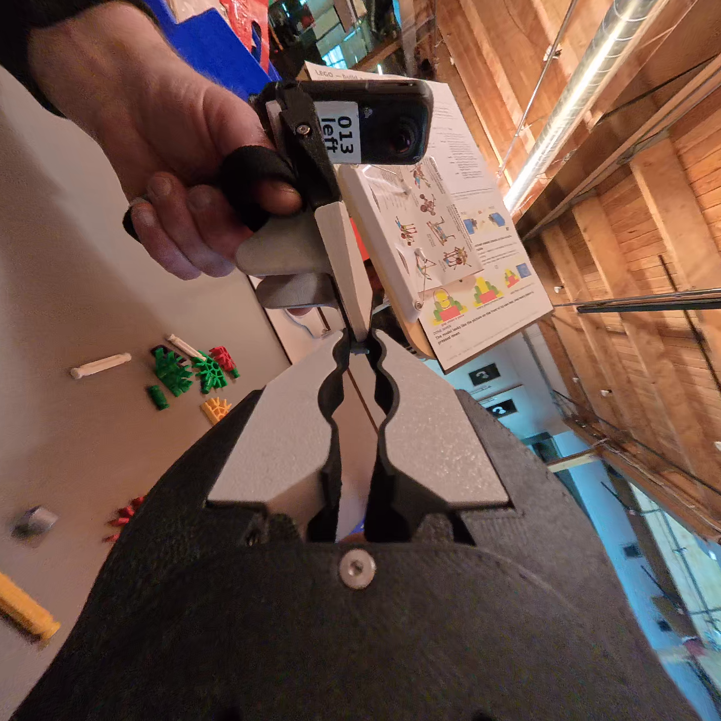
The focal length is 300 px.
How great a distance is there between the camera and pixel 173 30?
383mm

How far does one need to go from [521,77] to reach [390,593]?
569.8cm

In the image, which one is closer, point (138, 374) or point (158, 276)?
point (138, 374)

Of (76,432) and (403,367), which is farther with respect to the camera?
(76,432)

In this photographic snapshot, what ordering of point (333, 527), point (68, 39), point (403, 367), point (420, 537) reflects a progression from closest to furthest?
point (420, 537)
point (403, 367)
point (68, 39)
point (333, 527)

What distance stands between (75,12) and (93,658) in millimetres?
263

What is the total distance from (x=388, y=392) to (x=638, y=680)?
0.240ft

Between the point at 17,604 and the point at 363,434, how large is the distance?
428 mm

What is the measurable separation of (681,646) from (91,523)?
26.167 ft

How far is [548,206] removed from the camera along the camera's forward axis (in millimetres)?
3826

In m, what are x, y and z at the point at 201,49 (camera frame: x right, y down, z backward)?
(-0.220, -0.432, -0.420)

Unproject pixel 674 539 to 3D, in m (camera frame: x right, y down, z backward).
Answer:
(5.052, 2.887, -4.871)

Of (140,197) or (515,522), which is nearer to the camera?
(515,522)

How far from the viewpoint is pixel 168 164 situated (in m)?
0.171

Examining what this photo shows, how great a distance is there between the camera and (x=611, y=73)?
2079 mm

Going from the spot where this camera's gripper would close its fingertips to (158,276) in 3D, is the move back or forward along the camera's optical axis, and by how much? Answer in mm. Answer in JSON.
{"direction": "forward", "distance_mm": 103}

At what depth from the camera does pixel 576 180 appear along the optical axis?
302.0 centimetres

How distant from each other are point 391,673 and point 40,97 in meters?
0.292

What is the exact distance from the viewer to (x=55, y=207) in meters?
0.200

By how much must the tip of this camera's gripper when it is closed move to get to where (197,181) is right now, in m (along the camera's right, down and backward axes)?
(-0.095, -0.088, -0.022)

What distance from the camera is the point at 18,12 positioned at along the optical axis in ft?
0.473

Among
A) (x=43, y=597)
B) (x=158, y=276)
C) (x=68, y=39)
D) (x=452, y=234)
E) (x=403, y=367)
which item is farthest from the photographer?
(x=452, y=234)

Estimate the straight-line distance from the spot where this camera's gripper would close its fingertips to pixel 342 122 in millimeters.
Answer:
148

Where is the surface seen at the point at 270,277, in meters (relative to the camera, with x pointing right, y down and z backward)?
(-0.054, -0.050, -0.182)

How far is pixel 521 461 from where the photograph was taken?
0.237 feet

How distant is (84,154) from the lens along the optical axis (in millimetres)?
237

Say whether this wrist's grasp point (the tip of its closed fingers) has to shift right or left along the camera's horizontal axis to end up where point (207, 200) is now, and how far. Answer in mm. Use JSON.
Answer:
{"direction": "left", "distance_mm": 80}
